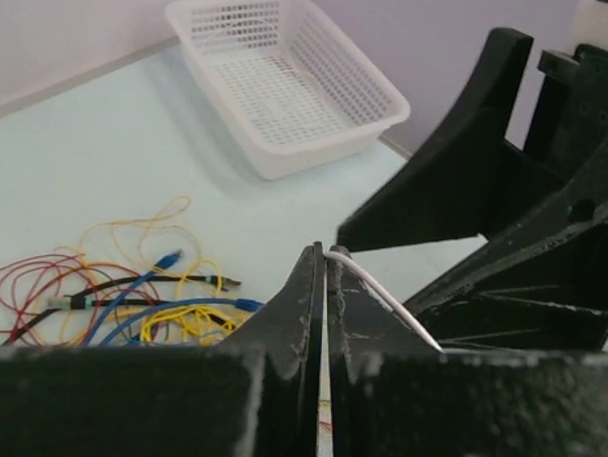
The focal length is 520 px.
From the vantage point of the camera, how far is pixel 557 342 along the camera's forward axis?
0.637 feet

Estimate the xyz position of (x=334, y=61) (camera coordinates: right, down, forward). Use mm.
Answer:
(51, -281, 849)

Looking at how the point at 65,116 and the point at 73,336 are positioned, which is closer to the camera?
the point at 73,336

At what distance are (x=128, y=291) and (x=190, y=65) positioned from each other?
14.27 inches

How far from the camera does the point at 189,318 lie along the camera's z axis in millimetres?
592

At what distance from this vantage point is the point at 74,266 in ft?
1.980

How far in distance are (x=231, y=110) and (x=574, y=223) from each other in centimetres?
55.8

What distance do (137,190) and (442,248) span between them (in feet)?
1.415

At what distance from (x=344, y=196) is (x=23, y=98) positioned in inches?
18.93

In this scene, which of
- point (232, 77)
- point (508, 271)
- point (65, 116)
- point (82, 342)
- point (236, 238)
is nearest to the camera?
point (508, 271)

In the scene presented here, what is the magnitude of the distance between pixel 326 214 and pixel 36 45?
465mm

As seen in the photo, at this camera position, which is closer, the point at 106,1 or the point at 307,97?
the point at 106,1

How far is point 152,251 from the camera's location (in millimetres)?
639

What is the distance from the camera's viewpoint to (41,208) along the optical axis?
2.099ft

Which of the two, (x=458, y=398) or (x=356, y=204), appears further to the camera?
(x=356, y=204)

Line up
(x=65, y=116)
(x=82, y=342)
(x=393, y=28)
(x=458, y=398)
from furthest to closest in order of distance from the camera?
(x=393, y=28), (x=65, y=116), (x=82, y=342), (x=458, y=398)

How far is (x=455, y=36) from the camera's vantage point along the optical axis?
29.56 inches

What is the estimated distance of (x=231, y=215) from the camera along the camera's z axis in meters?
0.696

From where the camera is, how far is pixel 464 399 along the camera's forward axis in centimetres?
3.3

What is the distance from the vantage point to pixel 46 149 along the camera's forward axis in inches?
27.29

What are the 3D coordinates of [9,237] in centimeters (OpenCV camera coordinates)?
(-33.7, 0.9, 60.9)

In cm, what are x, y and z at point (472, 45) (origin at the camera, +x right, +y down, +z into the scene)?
(25.3, -27.3, 74.2)

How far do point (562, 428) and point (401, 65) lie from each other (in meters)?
0.868
